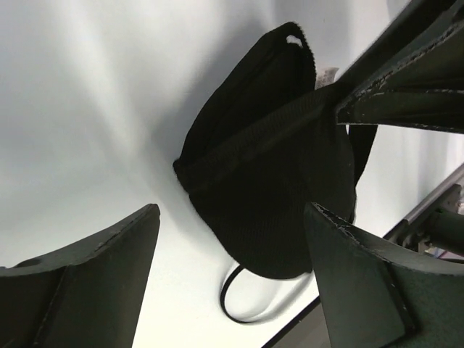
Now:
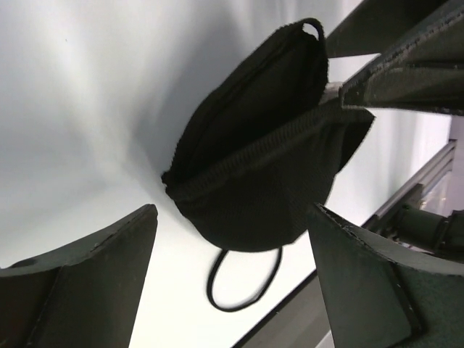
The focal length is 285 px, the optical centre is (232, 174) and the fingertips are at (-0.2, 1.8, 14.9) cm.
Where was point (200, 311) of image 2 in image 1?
[212, 320]
